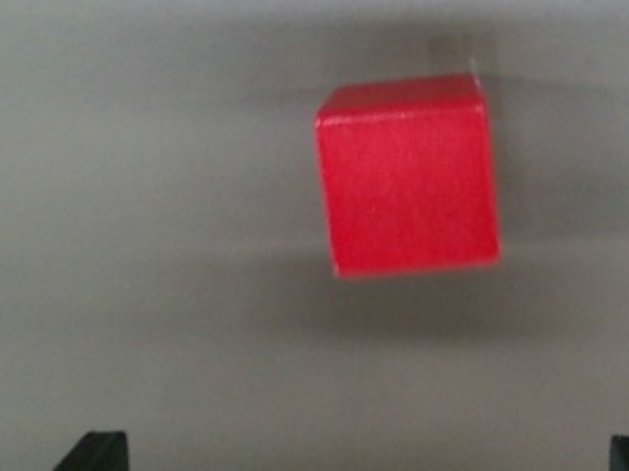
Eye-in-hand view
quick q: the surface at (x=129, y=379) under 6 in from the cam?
no
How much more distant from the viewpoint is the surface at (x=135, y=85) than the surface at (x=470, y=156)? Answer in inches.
approximately 2.4 in
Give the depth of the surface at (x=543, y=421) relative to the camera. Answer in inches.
approximately 12.4 in
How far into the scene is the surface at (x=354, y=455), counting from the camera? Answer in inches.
approximately 13.0 in
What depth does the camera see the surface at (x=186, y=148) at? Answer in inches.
approximately 11.6 in
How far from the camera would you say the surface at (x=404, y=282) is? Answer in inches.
approximately 11.9 in
